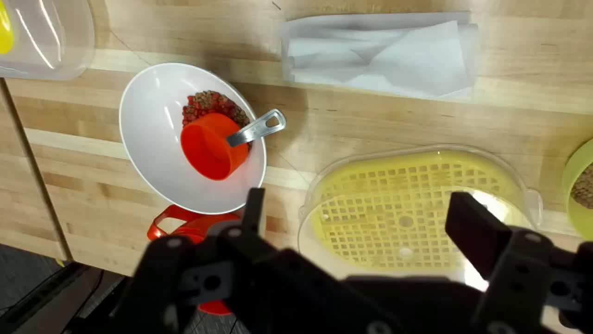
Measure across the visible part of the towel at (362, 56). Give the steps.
True span ≈ 18.6 cm
Opposite edges: (282, 59), (474, 54)
Span in pixels = sqrt((474 - 282)^2 + (59 - 54)^2) = 192 px
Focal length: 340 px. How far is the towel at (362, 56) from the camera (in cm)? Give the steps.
Distance = focal length * true span / span in pixels = 340 * 18.6 / 192 = 32.9 cm
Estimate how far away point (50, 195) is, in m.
0.60
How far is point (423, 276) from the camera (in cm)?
41.4
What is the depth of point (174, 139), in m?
0.43
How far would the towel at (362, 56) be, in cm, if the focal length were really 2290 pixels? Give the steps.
Distance = focal length * true span / span in pixels = 2290 * 18.6 / 192 = 221.8 cm
